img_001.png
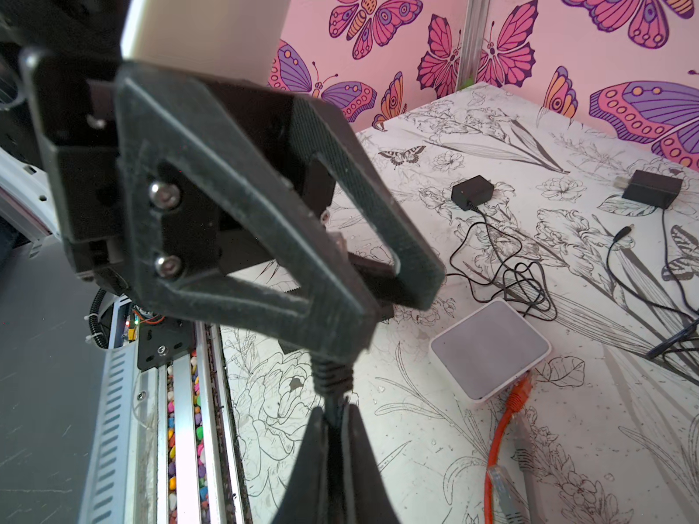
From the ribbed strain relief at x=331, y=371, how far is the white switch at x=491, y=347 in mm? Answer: 274 millimeters
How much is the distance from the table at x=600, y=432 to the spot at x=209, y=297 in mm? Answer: 351 millimeters
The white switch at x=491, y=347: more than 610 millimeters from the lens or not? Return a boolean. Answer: False
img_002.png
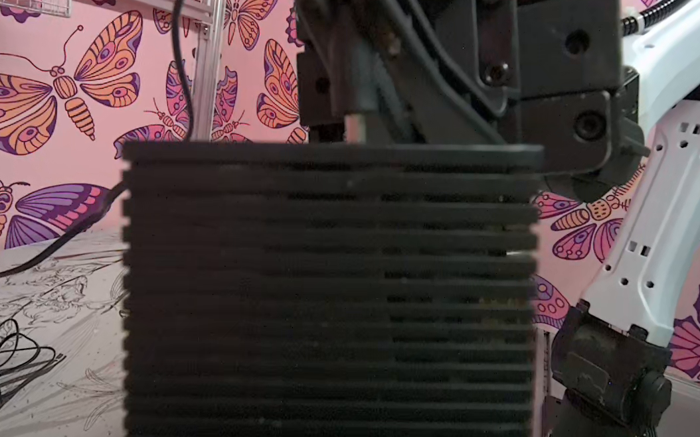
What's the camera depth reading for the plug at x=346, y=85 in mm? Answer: 83 millimeters
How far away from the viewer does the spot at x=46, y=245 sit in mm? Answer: 692 millimeters
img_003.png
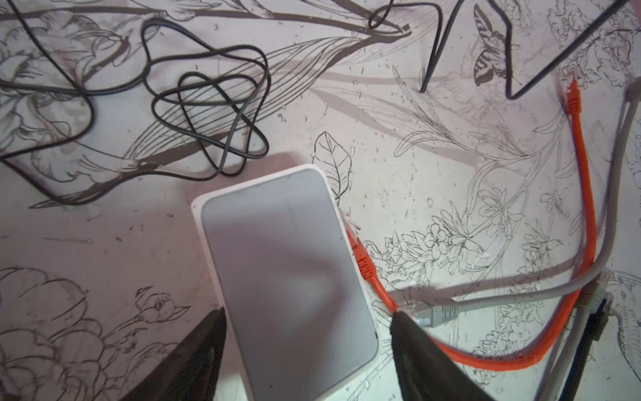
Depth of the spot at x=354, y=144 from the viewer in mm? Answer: 159 millimeters
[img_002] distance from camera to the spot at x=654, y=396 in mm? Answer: 399 millimeters
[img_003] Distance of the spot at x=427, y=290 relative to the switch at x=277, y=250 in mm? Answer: 114 millimeters
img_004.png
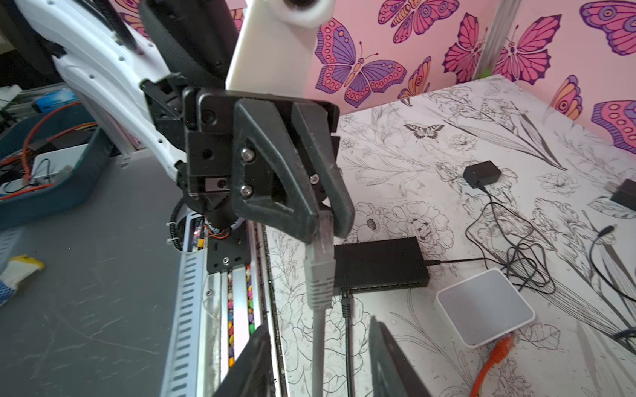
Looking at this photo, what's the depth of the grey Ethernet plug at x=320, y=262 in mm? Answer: 112 millimeters
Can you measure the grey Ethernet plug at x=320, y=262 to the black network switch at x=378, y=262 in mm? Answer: 289 millimeters
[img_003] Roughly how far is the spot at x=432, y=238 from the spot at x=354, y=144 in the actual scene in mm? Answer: 87 millimeters
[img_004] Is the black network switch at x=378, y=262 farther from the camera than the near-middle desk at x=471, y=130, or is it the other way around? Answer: The near-middle desk
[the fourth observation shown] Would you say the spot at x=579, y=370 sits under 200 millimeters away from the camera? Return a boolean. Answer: False
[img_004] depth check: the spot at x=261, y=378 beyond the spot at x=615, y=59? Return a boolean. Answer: False
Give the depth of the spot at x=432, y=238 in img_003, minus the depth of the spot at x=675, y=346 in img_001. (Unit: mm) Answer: -150 millimeters
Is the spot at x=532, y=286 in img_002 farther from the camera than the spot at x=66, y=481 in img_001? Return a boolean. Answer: False
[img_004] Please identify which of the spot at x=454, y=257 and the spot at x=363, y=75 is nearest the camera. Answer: The spot at x=454, y=257
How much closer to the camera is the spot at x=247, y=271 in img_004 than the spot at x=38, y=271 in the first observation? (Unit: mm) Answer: 65 millimeters
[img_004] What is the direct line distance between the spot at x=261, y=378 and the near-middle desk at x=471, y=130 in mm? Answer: 648 millimeters
